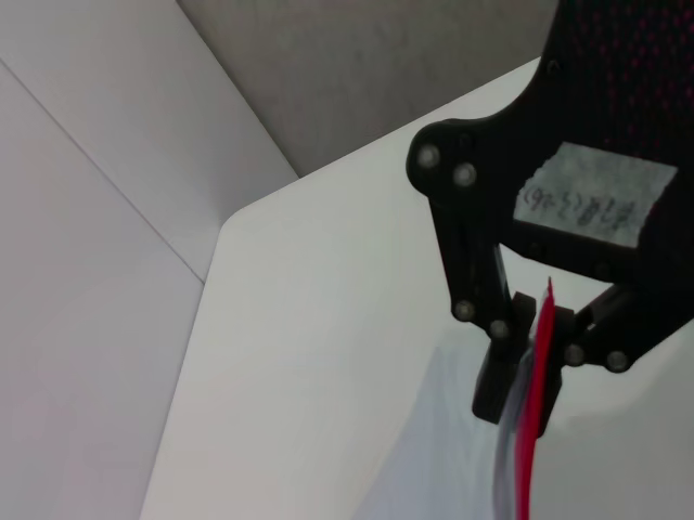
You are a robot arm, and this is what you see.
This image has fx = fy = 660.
pixel (158, 457) range from camera	49.6 centimetres
pixel (675, 431) range from camera	29.9 centimetres
pixel (526, 313) range from camera	13.8 centimetres
